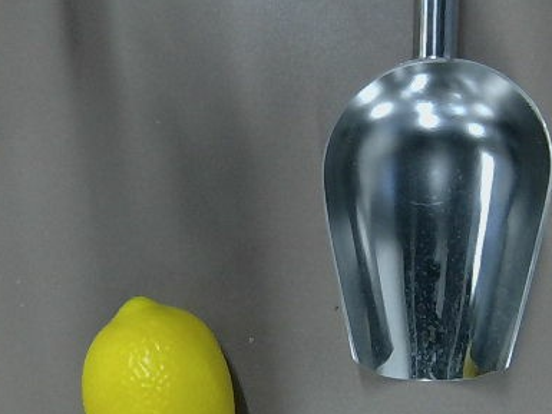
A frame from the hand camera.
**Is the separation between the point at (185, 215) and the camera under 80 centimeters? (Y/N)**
Y

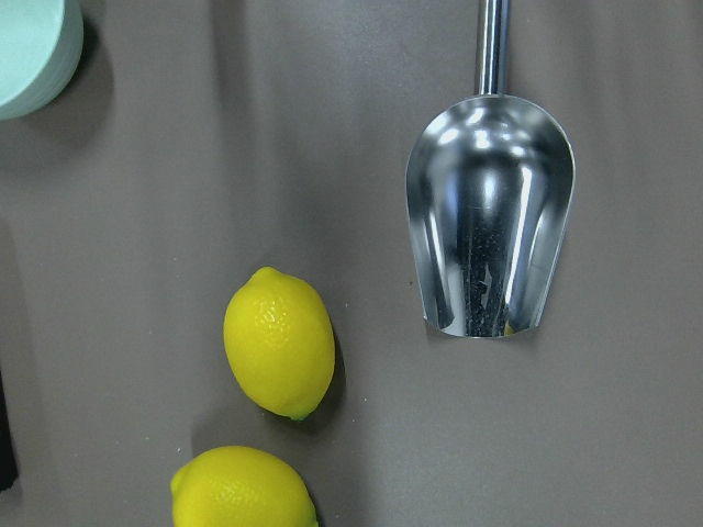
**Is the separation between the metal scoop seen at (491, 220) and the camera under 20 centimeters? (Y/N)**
N

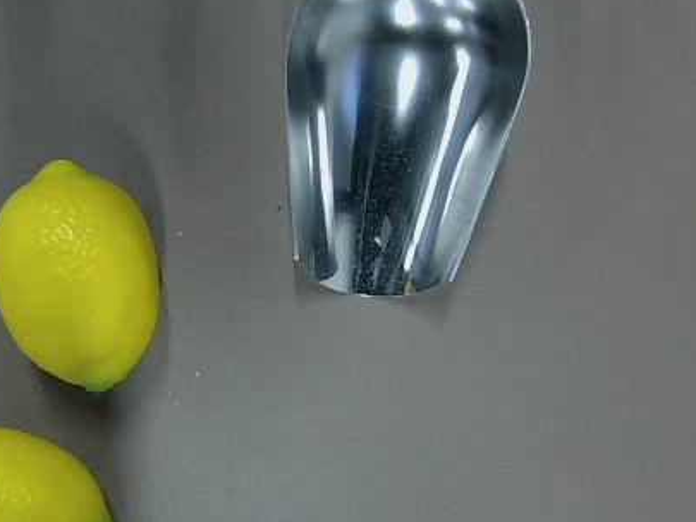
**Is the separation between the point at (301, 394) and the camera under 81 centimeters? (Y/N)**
Y

